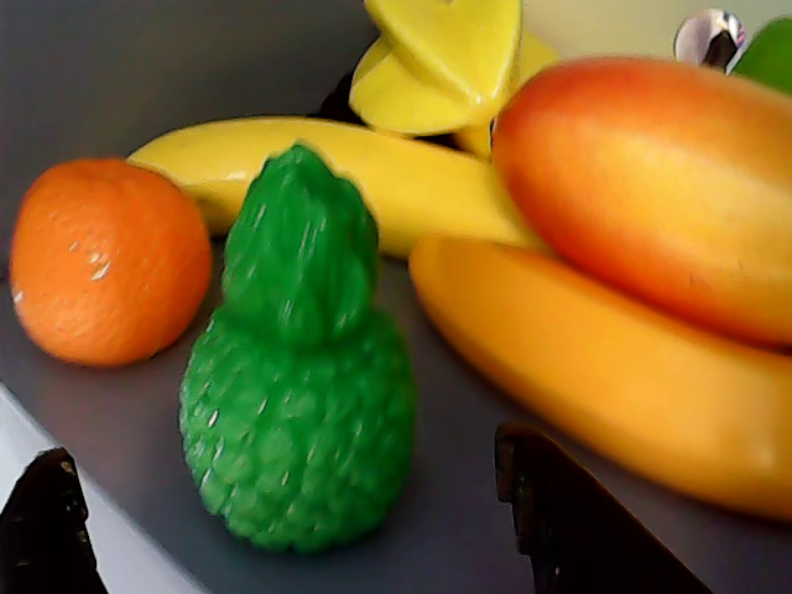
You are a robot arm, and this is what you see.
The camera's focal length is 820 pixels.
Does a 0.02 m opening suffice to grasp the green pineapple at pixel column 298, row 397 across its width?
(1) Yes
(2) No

2

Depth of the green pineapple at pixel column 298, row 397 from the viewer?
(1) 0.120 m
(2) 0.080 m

1

